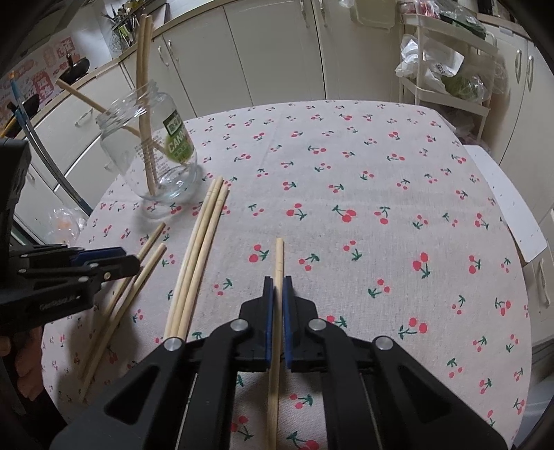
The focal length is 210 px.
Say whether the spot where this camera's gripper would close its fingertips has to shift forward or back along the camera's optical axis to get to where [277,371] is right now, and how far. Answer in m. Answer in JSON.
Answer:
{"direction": "back", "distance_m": 0.029}

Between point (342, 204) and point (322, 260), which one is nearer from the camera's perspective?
point (322, 260)

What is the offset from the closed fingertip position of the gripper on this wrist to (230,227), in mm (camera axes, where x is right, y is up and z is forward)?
(-39, 40, 36)

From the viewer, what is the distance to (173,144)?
0.16 m

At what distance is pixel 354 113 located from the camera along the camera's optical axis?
0.747 ft

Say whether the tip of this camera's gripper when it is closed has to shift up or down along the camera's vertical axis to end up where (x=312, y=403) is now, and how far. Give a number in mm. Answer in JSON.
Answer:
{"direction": "down", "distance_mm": 54}

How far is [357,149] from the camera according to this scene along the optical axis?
0.624 feet

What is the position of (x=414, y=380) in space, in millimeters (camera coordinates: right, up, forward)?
(43, -48, 45)

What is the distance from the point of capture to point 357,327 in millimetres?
105

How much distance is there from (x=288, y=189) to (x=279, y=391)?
14.9 cm

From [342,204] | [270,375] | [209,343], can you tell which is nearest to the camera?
[209,343]

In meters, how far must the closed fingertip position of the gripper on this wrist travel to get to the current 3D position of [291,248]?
0.03

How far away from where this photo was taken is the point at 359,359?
60 mm

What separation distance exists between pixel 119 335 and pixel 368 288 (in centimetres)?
19.3

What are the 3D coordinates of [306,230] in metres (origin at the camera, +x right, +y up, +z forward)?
(0.020, 0.001, 0.150)

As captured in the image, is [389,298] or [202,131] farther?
[202,131]

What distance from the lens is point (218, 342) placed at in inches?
2.72

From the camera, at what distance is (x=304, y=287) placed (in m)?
0.13

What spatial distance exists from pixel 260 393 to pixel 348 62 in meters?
1.02

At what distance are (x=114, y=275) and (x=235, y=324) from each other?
11.9 cm

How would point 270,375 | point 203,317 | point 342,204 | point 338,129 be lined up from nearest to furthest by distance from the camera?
point 270,375, point 203,317, point 342,204, point 338,129

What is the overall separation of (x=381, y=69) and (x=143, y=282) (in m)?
1.02

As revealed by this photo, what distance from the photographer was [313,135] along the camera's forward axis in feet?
0.71

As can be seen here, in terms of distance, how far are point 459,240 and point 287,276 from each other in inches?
5.10

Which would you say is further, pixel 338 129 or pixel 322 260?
pixel 338 129

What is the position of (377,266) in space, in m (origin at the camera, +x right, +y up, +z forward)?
(0.062, -0.021, 0.123)

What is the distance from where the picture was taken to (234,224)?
0.547 feet
